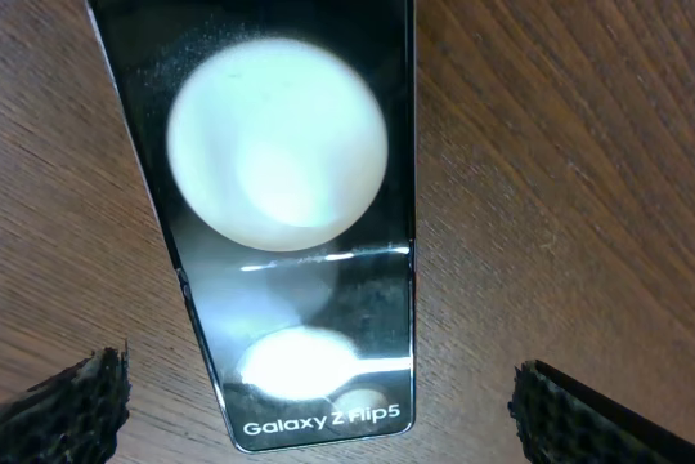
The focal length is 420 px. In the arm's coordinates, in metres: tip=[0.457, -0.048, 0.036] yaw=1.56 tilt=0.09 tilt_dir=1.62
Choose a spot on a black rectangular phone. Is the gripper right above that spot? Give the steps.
Black rectangular phone: pixel (300, 308)
Going straight down, the gripper lands at: (315, 287)
Error right in the image ≈ -0.005 m
Error up in the image ≈ -0.008 m
Image right, in the arm's axes = (cos(yaw), sin(yaw)) = (cos(1.56), sin(1.56)) = (0.011, 1.000)
Image up, in the arm's axes = (-sin(yaw), cos(yaw)) = (-1.000, 0.011)
Move = error right × image right + error up × image up = -0.005 × (0.011, 1.000) + (-0.008) × (-1.000, 0.011) = (0.008, -0.005) m
Goal = tip + move = (0.457, -0.048) + (0.008, -0.005) = (0.465, -0.053) m
Length of the move = √(0.008² + (-0.005)²) = 0.009 m
Lined up (within 0.02 m)? 0.009 < 0.02, so yes
